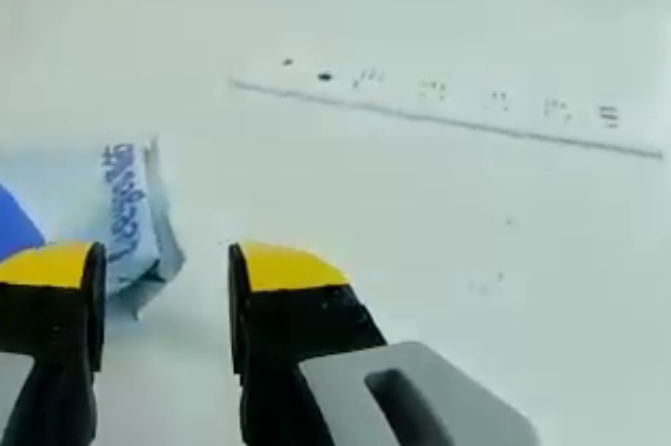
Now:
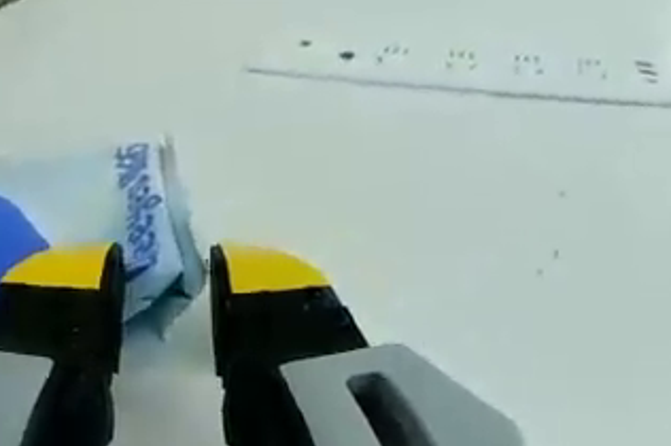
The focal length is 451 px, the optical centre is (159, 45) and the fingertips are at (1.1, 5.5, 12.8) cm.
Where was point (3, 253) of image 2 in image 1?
out of view
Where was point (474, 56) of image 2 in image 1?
[445, 87]
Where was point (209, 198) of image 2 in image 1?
[188, 195]
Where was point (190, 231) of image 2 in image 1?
[169, 223]
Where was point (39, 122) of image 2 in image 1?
[31, 115]
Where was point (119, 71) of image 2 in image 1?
[111, 72]
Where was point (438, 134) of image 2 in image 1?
[403, 157]
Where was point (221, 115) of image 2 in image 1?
[205, 122]
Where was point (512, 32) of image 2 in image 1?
[490, 69]
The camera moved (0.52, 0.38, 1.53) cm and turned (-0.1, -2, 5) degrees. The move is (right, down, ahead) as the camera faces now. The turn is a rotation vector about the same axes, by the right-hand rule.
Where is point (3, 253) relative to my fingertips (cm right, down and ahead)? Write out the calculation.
Match in image 1: out of view, so can't triangulate
Depth by eye: about 14.7 cm
Right of the camera: about -5.8 cm
Down from the camera: about 7.7 cm
From the fingertips = (right, down, depth) - fingertips = (-5.8, 7.7, 14.7) - (1.1, 5.5, 12.8) = (-6.9, 2.2, 1.9) cm
Between the fingers? no
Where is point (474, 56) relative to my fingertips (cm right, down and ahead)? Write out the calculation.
Match in image 1: (445, 87)
Lens distortion: too large to triangulate
Depth by eye: about 22.6 cm
Right of the camera: about 19.2 cm
Down from the camera: about 0.6 cm
From the fingertips = (right, down, depth) - fingertips = (19.2, 0.6, 22.6) - (1.1, 5.5, 12.8) = (18.1, -4.9, 9.8) cm
Between the fingers? no
